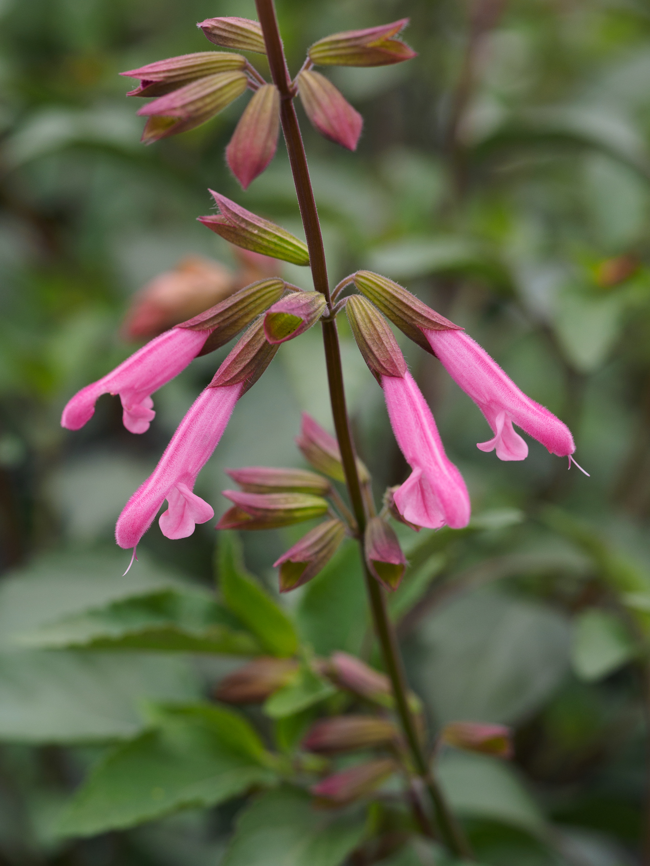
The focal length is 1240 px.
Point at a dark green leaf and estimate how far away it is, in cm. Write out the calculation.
Position in the image: (169, 771)
Opposite edges: (62, 819), (256, 734)
Apparent size = sqrt((256 - 62)^2 + (819 - 734)^2) = 212 px
Physical size: about 4.6 cm
Depth = focal length * physical size / apparent size = 1240 * 4.6 / 212 = 26.9 cm
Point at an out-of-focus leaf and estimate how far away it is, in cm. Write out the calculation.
Position in the image: (151, 627)
Opposite edges: (16, 637), (241, 625)
Apparent size = sqrt((241 - 16)^2 + (637 - 625)^2) = 225 px
Physical size: about 4.9 cm
Depth = focal length * physical size / apparent size = 1240 * 4.9 / 225 = 27.0 cm
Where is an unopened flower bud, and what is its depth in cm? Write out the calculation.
Position in the image: (181, 71)
Opposite edges: (127, 94), (244, 57)
Apparent size = sqrt((244 - 127)^2 + (94 - 57)^2) = 123 px
Physical size: about 2.1 cm
Depth = focal length * physical size / apparent size = 1240 * 2.1 / 123 = 21.2 cm
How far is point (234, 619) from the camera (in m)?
0.290
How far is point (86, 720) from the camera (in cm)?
30.5
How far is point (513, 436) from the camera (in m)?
0.220
